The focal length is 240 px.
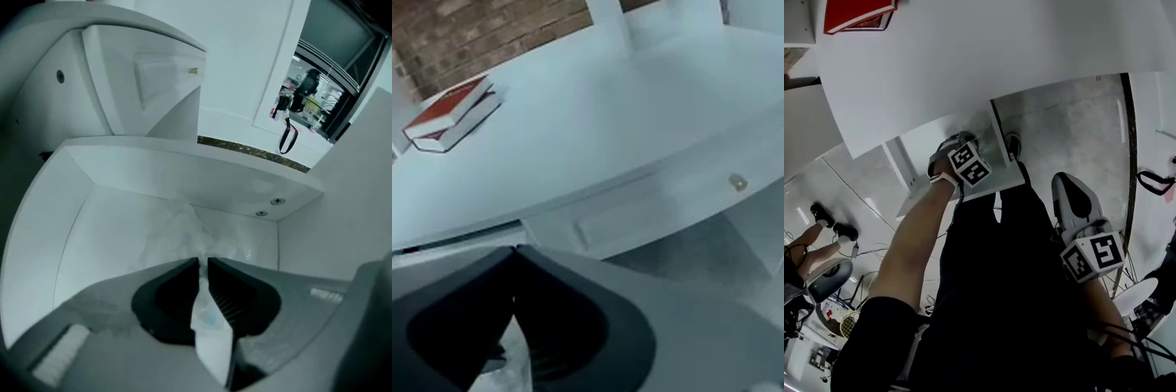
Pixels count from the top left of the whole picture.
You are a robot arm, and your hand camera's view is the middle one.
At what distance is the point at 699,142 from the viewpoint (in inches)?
11.88

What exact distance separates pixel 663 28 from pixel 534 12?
415 mm

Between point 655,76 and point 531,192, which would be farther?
point 655,76

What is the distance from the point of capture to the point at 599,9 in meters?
0.53

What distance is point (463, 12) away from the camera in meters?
0.55

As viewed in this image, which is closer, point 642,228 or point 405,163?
point 642,228

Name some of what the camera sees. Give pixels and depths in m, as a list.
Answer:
- red book (452, 113): 0.436 m

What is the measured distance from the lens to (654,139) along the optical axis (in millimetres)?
328

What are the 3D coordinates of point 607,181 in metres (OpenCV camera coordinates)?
(0.024, -0.017, 0.305)

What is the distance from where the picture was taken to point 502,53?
68.3cm

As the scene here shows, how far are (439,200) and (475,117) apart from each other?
10.23 inches

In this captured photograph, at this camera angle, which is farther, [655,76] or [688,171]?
[655,76]

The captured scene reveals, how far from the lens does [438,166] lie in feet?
1.45

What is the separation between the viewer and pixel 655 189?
33.6 cm

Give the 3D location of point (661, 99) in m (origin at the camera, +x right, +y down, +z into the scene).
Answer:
(0.128, -0.152, 0.388)

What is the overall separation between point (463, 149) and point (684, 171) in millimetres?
417

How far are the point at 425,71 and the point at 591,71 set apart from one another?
1.950ft

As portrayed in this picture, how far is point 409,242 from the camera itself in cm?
31.1
